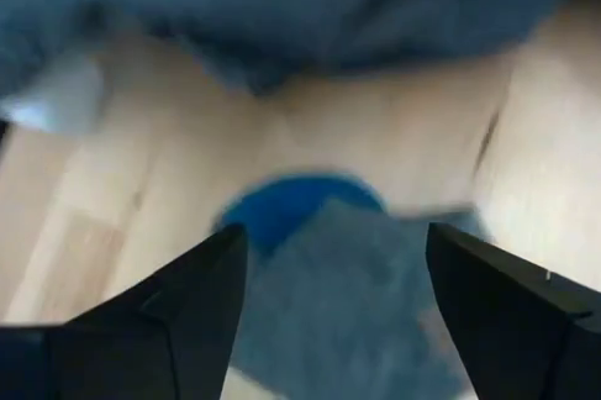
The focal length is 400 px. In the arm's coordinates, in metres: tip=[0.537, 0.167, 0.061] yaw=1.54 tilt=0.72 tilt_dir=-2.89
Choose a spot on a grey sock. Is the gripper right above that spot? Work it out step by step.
Grey sock: at (338, 289)
Going straight down, the gripper lands at: (353, 259)
Error right in the picture ≈ -0.006 m
Error up in the picture ≈ -0.010 m
Picture right, in the arm's axes = (cos(yaw), sin(yaw)) = (cos(1.54), sin(1.54)) = (0.031, 1.000)
Picture up, in the arm's axes = (-sin(yaw), cos(yaw)) = (-1.000, 0.031)
Move = error right × picture right + error up × picture up = -0.006 × (0.031, 1.000) + (-0.010) × (-1.000, 0.031) = (0.010, -0.006) m
New position = tip + move = (0.537, 0.167) + (0.010, -0.006) = (0.547, 0.161) m
Length of the move = √(0.010² + (-0.006)²) = 0.012 m
Lined up (within 0.02 m)? 0.012 < 0.02, so yes
